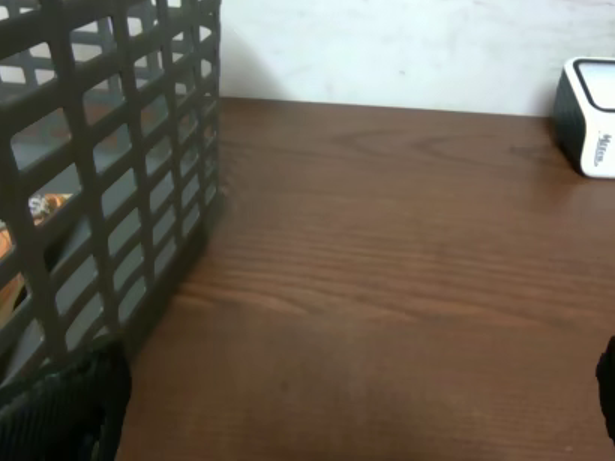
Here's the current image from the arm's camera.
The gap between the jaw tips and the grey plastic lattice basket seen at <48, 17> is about 14.6 cm.
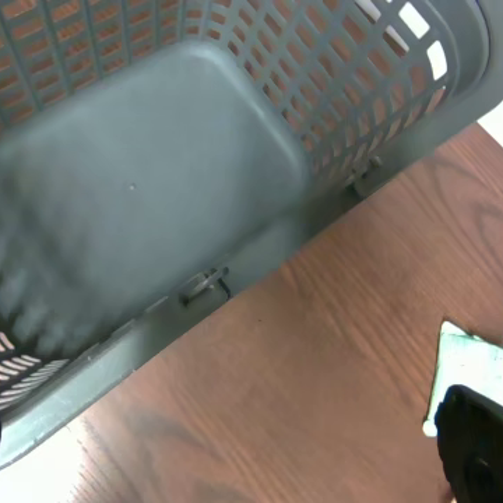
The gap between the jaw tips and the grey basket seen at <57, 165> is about 44.9 cm.
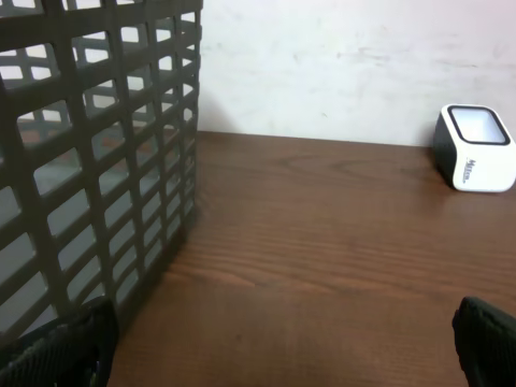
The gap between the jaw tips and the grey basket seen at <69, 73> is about 13.7 cm.
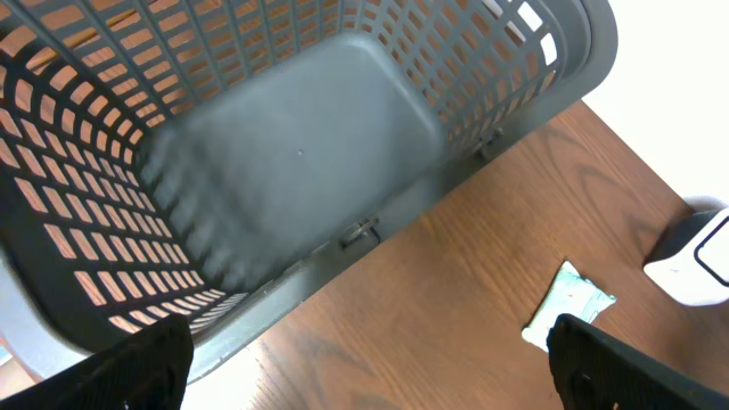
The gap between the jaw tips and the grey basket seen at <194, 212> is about 42.5 cm.
